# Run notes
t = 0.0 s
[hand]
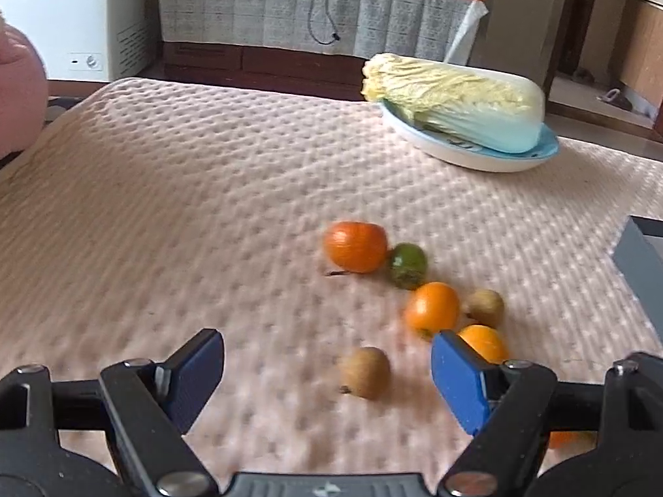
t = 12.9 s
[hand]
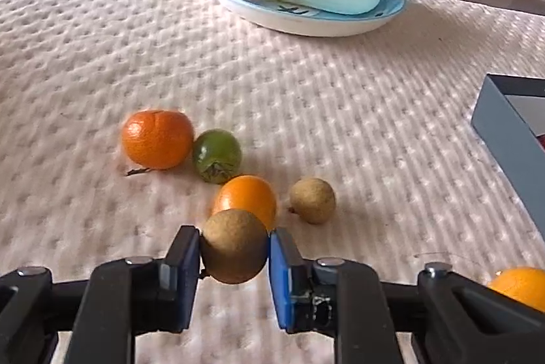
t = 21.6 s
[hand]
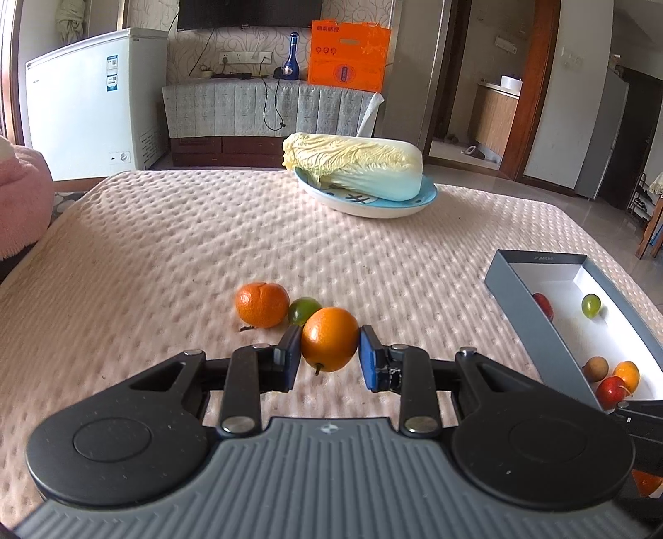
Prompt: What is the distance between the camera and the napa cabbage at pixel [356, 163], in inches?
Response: The z-distance from the camera to the napa cabbage at pixel [356, 163] is 15.1 inches.

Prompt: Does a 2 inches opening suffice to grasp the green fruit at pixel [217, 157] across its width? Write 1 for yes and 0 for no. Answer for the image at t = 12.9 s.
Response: 1

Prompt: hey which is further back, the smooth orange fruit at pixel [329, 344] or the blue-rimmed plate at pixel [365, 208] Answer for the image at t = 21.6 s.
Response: Depth comparison of the smooth orange fruit at pixel [329, 344] and the blue-rimmed plate at pixel [365, 208]: the farther is the blue-rimmed plate.

